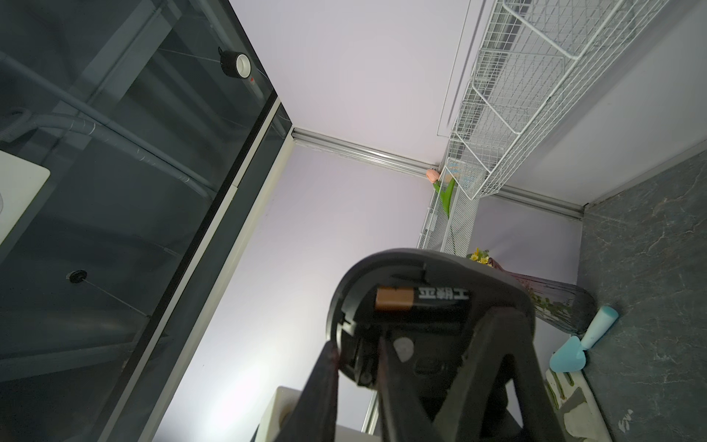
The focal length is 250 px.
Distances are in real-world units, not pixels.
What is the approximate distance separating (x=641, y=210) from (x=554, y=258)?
22.3 centimetres

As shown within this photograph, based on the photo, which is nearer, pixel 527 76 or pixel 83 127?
pixel 527 76

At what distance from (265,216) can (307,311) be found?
1.098 ft

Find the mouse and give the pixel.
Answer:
(420,259)

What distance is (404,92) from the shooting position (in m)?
0.58

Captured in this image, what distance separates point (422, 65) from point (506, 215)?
0.49 metres

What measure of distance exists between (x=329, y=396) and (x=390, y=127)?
697 mm

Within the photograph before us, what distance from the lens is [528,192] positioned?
2.431ft

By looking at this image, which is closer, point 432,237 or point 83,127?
point 432,237

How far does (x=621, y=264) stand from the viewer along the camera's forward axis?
49.9cm

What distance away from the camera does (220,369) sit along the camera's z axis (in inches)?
27.94

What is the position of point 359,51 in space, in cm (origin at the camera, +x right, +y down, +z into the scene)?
(0.8, -32.3, 52.5)

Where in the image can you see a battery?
(417, 306)

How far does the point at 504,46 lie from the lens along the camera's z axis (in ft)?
1.34

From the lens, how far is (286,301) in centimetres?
74.7

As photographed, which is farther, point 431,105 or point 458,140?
point 458,140

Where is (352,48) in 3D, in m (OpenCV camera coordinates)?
(-0.006, -0.328, 0.523)

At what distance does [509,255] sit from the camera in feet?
2.30

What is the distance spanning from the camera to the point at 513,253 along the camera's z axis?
70.1cm
